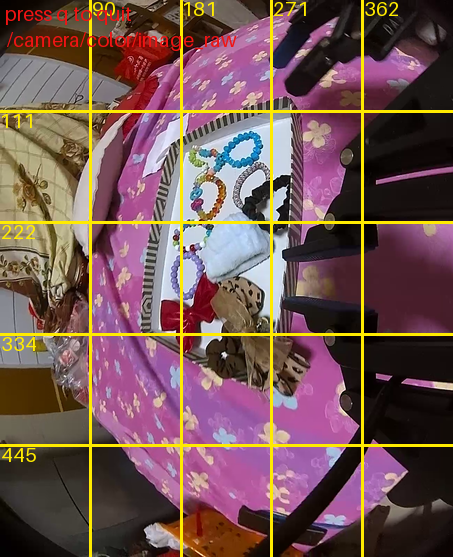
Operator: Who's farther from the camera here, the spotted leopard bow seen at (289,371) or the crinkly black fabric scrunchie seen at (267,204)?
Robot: the crinkly black fabric scrunchie
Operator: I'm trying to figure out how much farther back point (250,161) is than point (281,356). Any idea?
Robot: ~0.085 m
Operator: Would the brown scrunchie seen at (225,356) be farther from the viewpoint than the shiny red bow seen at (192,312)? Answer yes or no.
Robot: no
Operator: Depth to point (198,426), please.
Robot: ~0.277 m
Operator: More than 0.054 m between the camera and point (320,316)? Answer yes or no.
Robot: yes
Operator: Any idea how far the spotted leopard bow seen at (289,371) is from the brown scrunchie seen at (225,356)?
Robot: ~0.074 m
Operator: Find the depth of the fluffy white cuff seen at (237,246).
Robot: ~0.210 m
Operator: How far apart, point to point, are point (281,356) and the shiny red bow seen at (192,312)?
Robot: ~0.141 m
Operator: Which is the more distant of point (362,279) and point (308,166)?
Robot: point (308,166)
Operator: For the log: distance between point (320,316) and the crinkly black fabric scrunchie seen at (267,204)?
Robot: ~0.181 m
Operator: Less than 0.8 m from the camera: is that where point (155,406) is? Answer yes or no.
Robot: yes
